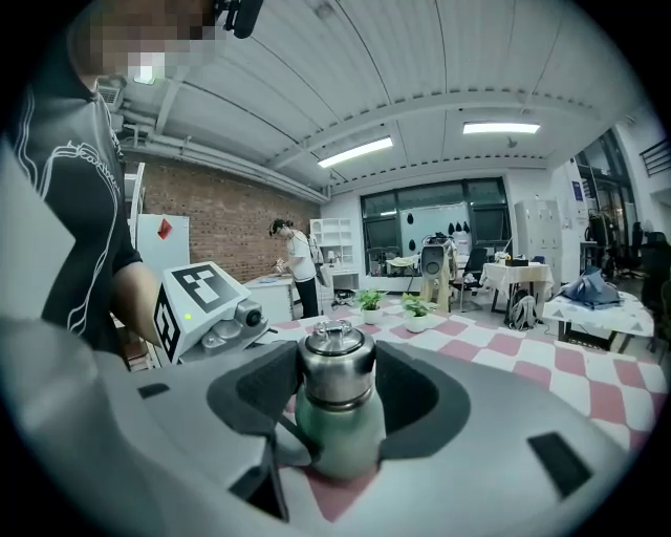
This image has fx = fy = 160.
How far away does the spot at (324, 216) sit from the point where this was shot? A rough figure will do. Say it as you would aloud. Four hundred thirty centimetres
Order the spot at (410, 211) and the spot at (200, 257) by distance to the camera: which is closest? The spot at (200, 257)
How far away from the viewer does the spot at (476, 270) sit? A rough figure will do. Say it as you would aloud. Two hundred seven centimetres
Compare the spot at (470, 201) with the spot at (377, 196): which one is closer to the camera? The spot at (470, 201)
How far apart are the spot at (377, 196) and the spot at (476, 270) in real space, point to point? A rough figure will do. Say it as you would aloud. Two hundred eighty-three centimetres
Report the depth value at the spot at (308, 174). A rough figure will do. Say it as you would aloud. Three hundred twenty-four centimetres
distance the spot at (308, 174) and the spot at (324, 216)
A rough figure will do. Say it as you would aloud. One hundred twenty-nine centimetres
